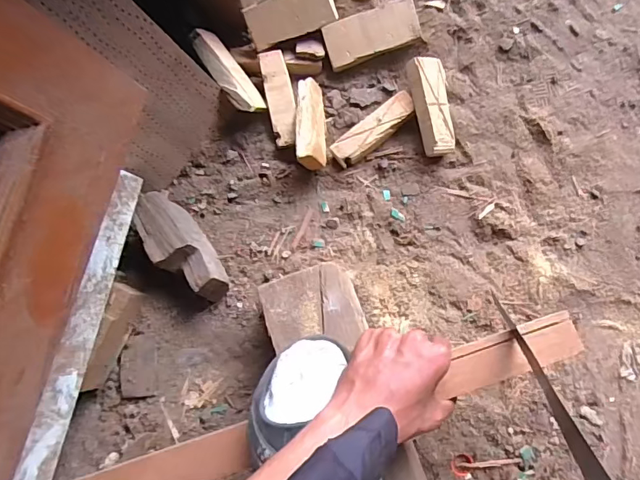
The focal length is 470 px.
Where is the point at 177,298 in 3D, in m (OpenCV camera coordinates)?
(-0.181, 0.076, 0.619)

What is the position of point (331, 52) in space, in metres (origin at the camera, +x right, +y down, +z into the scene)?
(0.016, -0.250, 0.629)

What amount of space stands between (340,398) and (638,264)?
17.45 inches

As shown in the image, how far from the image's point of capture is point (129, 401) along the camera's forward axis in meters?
0.616

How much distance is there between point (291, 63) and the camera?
631 millimetres

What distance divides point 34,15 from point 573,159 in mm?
605

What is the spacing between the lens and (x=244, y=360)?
0.616 m

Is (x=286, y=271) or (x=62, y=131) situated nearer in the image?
(x=62, y=131)

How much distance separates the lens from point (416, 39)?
2.049 ft

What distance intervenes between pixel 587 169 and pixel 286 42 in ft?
1.418

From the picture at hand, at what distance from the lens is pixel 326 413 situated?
37.5cm

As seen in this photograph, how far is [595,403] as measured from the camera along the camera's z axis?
21.85 inches

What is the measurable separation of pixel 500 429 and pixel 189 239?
0.446 m

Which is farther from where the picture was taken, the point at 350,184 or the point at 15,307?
the point at 350,184

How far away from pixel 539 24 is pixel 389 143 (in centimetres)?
26.0

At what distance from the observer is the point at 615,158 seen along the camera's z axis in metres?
0.593

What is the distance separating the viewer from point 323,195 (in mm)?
629

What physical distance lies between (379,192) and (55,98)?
37.1 centimetres

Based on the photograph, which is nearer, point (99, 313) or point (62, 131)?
point (62, 131)

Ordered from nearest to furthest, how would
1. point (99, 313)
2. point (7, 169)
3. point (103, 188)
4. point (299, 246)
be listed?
point (7, 169) < point (103, 188) < point (99, 313) < point (299, 246)

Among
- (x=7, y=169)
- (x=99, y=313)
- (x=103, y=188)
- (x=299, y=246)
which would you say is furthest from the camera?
(x=299, y=246)

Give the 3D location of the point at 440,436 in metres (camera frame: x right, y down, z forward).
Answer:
(0.150, 0.244, 0.575)

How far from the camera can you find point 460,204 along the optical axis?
0.610 metres
